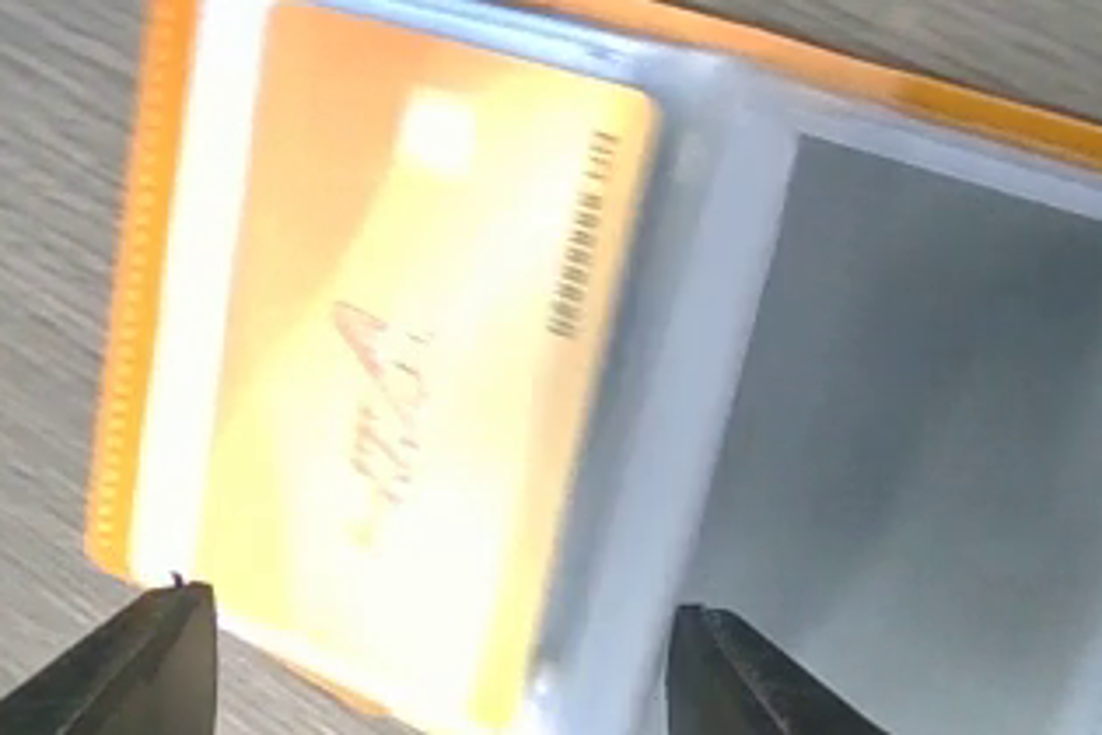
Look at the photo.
Query: please estimate depth for the gold credit card
(in inches) Roughly is fine. Number only.
Result: 7
Query: how long the gold credit card is? (in inches) Roughly is fine. Number only.
Result: 3
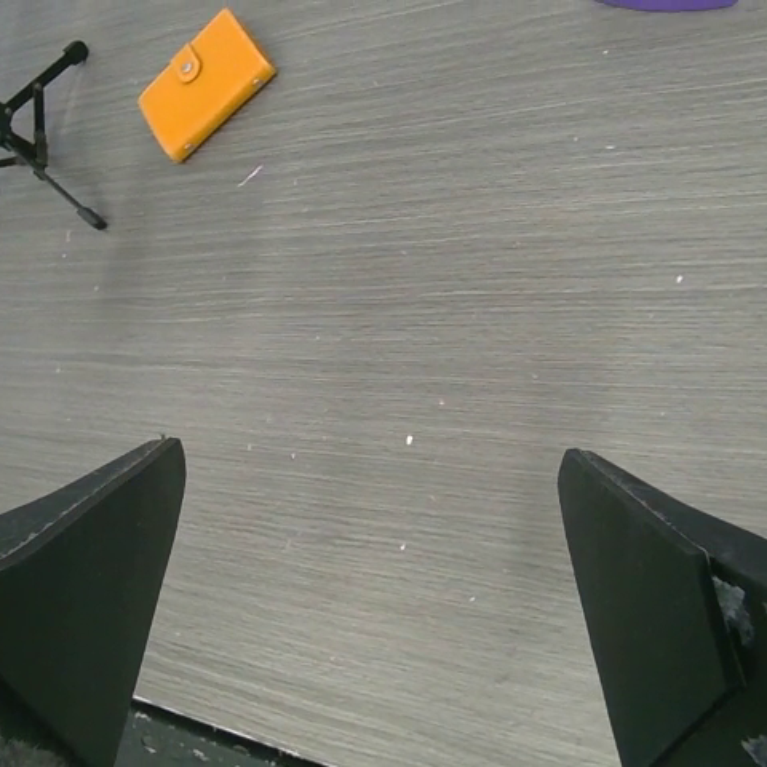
Query: please estimate depth for the orange card holder
(in inches) Roughly is fine. Number only.
Result: 21
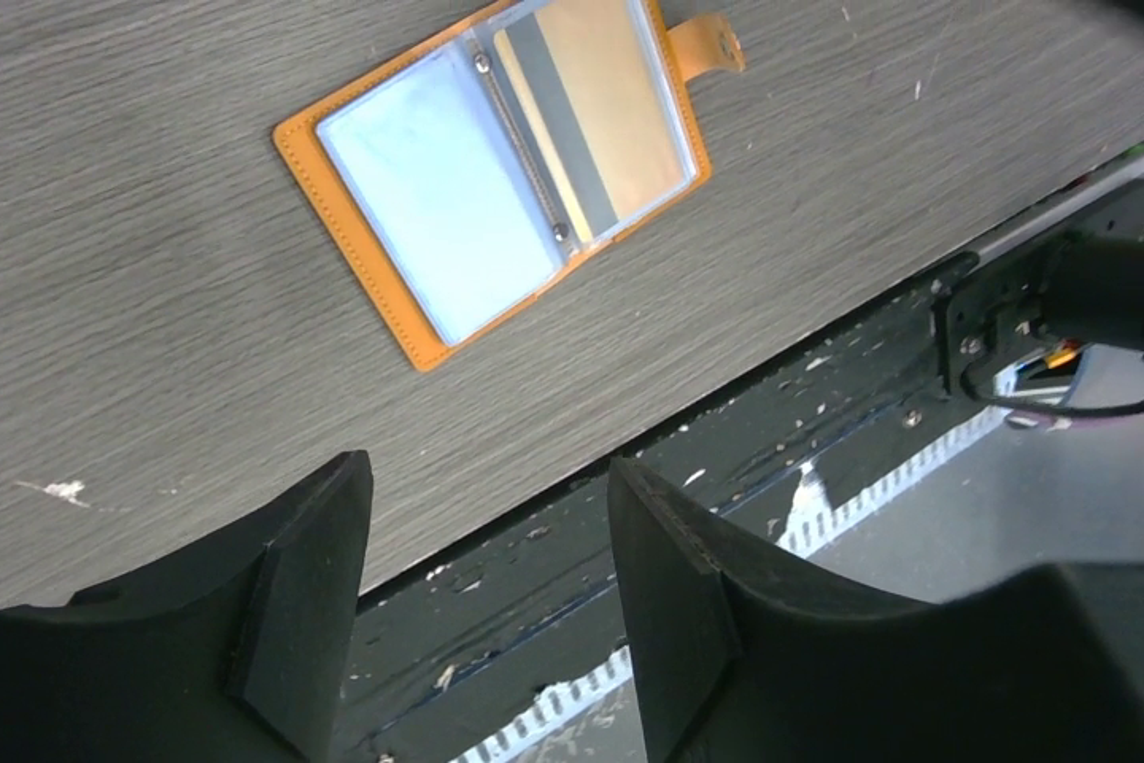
Query: please estimate depth for the orange card holder
(in inches) Roughly is fine. Number only.
Result: 10
